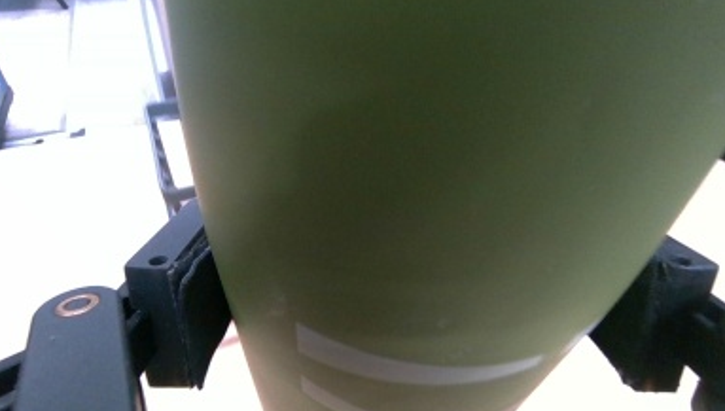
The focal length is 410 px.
Quick one: depth of the bottle at pixel (442, 167), in cm? It may not be in the frame, in which case answer unknown.
=> 4.2 centimetres.
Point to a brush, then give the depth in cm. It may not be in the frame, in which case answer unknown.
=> unknown
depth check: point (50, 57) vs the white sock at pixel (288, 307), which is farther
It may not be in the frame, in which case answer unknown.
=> unknown
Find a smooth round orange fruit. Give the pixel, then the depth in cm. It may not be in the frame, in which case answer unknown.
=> unknown
